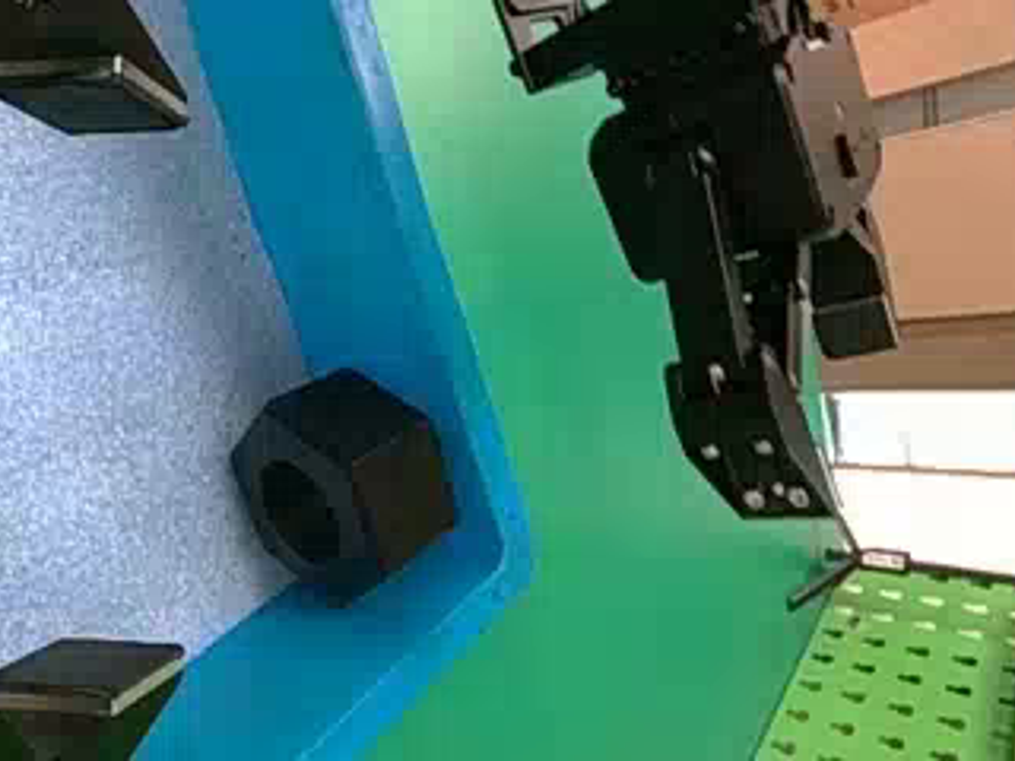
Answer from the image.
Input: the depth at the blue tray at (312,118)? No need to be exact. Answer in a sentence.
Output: The blue tray at (312,118) sits about 28 centimeters away.
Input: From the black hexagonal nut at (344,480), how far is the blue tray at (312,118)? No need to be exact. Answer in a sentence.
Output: I get 15 centimeters.
